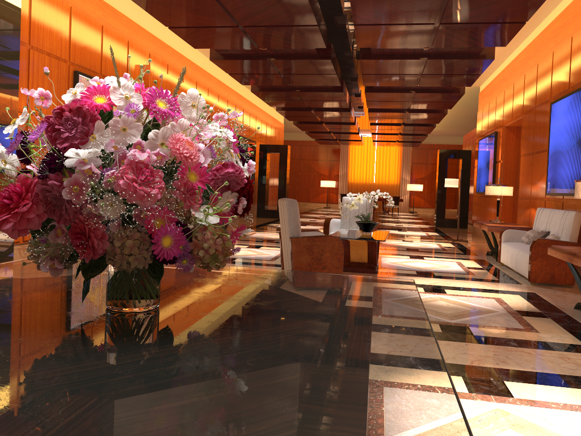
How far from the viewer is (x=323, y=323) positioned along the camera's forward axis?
129 centimetres

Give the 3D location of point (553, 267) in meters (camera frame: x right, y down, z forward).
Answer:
(3.22, 0.85, 6.15)

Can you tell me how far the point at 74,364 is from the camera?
0.93m

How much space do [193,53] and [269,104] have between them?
8.93 feet

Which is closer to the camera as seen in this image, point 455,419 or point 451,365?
point 455,419

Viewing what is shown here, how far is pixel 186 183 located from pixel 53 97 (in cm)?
625

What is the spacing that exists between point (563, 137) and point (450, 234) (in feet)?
21.6

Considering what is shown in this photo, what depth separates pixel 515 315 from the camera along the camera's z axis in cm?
462

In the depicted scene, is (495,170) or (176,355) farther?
(495,170)

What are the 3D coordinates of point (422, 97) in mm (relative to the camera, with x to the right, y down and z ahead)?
(3057, -2315, 11651)

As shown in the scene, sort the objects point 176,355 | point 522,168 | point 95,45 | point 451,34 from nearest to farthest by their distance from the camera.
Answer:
1. point 176,355
2. point 451,34
3. point 95,45
4. point 522,168

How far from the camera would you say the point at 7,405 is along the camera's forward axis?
76 centimetres

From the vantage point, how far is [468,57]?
8.17m

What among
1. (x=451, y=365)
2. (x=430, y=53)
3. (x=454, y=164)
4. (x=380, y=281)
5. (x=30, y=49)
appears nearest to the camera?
(x=380, y=281)

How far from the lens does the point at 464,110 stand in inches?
734

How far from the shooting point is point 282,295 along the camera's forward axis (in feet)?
5.26

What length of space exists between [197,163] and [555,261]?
20.0 ft

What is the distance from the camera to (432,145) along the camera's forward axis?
1075 inches

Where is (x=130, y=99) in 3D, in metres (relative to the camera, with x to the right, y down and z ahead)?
(-0.37, -0.23, 1.17)

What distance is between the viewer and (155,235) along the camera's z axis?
113 centimetres

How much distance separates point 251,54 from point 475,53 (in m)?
3.75

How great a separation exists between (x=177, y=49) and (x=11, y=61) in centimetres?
511

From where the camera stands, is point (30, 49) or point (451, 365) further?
point (30, 49)
